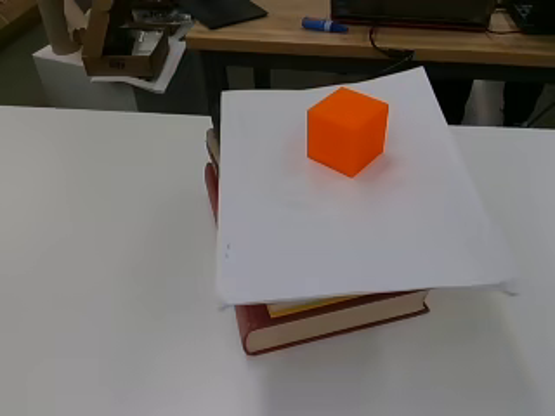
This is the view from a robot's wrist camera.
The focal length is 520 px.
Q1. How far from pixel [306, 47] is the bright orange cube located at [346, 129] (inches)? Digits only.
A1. 34.5

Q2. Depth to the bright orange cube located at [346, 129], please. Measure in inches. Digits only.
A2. 16.9

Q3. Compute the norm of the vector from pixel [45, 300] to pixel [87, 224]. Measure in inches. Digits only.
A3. 4.3

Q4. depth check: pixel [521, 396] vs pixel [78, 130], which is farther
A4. pixel [78, 130]

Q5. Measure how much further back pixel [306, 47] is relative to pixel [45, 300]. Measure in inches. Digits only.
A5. 28.0

